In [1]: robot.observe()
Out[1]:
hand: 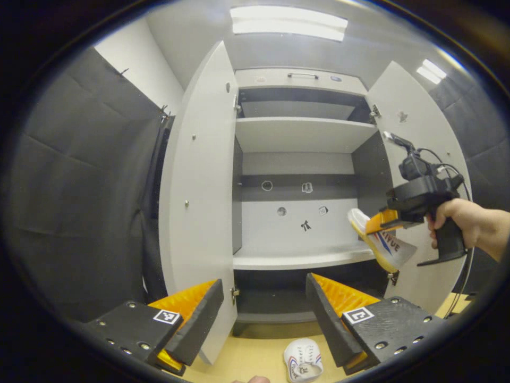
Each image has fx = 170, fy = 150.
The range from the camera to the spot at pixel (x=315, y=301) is 4 inches.
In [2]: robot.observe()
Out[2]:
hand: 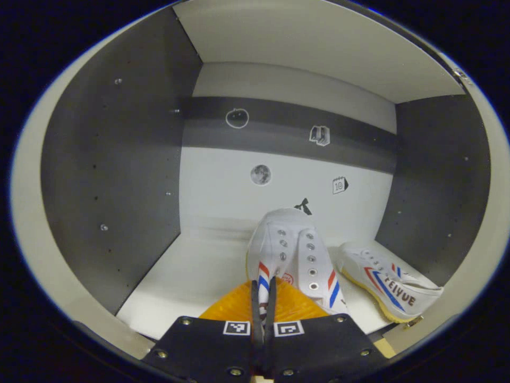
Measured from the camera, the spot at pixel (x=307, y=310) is 3 inches away.
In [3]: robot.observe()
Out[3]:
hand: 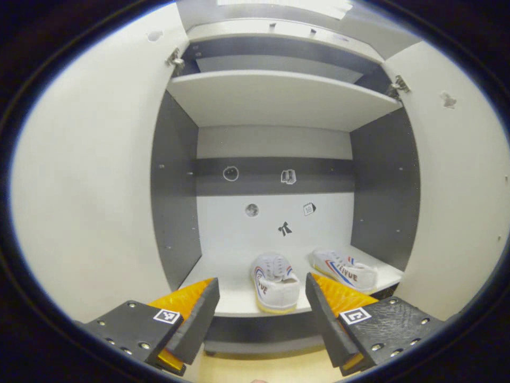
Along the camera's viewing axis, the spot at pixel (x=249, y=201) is 20 inches out.
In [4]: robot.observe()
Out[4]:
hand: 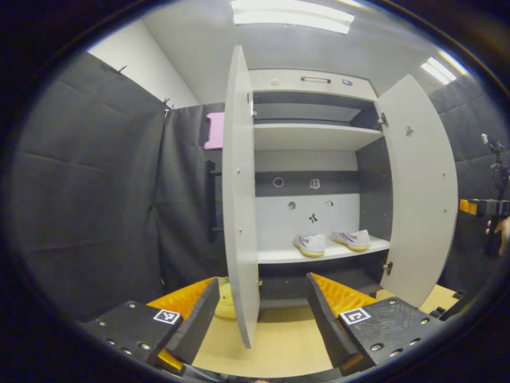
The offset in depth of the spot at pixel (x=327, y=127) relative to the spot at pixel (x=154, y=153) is -20 inches.
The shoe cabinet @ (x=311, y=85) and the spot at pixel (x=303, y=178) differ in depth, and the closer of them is the shoe cabinet @ (x=311, y=85).
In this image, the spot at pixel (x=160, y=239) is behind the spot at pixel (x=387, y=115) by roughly 22 inches.
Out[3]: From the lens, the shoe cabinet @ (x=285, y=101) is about 14 inches away.
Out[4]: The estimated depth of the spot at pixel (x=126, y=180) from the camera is 30 inches.
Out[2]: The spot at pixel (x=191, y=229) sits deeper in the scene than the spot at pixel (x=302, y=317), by 10 inches.
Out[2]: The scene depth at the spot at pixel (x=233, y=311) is 3 inches.
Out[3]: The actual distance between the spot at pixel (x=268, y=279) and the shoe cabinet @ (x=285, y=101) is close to 18 inches.
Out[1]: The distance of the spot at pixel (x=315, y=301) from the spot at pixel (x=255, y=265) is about 12 inches.
